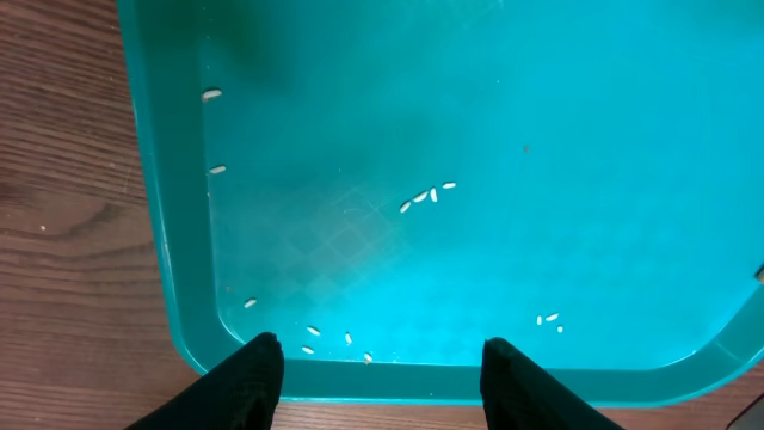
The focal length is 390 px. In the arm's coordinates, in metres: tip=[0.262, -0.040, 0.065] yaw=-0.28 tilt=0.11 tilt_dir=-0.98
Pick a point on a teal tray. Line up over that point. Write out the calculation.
Teal tray: at (577, 106)
Spot straight below the gripper: (366, 210)
Offset right in the image ≈ 0.076 m
Offset up in the image ≈ 0.042 m
Image right, in the arm's axes = (cos(yaw), sin(yaw)) = (cos(-0.28), sin(-0.28)) = (0.961, -0.276)
Image up, in the arm's axes = (-sin(yaw), cos(yaw)) = (0.276, 0.961)
Move = offset right × image right + offset up × image up = 0.076 × (0.961, -0.276) + 0.042 × (0.276, 0.961) = (0.085, 0.019) m
New position = tip + move = (0.262, -0.040) + (0.085, 0.019) = (0.347, -0.021) m
Distance to move = √(0.085² + 0.019²) = 0.087 m
Lined up before moving (within 0.02 m)? 0.087 ≥ 0.02, so no
